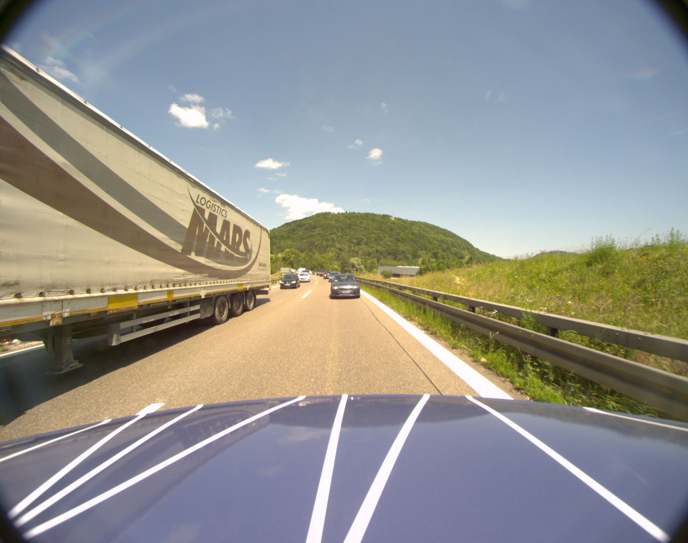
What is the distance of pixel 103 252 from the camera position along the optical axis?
12.0 feet

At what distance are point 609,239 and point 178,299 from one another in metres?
13.6

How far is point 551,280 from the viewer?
31.2 ft

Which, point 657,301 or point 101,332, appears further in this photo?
point 657,301

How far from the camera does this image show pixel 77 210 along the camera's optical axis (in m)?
3.33

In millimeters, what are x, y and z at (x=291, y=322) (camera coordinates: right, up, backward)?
(-1793, -1620, -8085)

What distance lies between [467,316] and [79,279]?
664 cm

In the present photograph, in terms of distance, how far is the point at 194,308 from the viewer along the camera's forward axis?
6.23 metres

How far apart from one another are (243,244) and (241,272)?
112cm

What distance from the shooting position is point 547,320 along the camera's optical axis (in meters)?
3.44

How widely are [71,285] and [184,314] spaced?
3.17 metres

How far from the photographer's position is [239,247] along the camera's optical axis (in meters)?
8.86

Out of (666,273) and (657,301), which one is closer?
(657,301)

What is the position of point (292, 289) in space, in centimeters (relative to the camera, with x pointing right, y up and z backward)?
(-515, -149, -2375)

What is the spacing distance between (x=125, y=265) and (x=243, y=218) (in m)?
5.68

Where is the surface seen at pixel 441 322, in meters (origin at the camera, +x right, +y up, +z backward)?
(2.40, -1.22, -6.07)

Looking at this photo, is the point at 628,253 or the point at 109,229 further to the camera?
the point at 628,253

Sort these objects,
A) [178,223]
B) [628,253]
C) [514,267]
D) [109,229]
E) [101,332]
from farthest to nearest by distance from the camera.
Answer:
1. [514,267]
2. [628,253]
3. [178,223]
4. [101,332]
5. [109,229]

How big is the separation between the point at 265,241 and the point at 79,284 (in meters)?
9.29

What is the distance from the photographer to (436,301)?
6901 millimetres

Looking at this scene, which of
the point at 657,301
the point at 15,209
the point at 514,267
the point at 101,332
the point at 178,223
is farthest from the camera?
the point at 514,267

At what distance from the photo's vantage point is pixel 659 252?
7.62 metres

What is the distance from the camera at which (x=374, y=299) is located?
13766 mm
